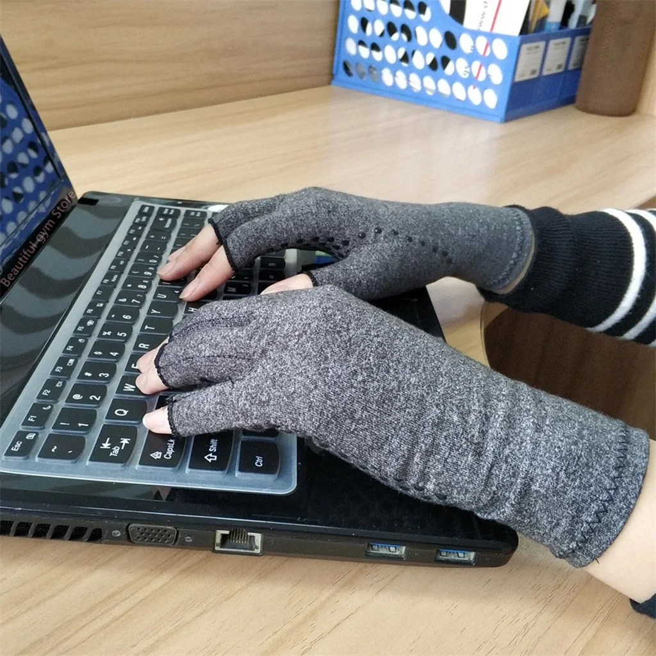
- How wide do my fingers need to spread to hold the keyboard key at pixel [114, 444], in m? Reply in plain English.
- The estimated width of the keyboard key at pixel [114, 444] is 0.020m.
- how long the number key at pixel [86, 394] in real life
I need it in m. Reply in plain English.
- Tip to tip, the number key at pixel [86, 394] measures about 0.016m.
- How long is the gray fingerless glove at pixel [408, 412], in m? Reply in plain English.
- A ruler laid along the gray fingerless glove at pixel [408, 412] would read about 0.174m.
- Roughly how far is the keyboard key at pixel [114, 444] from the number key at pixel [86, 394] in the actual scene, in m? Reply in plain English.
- Straight-line distance, the keyboard key at pixel [114, 444] to the number key at pixel [86, 394]: 0.030m.
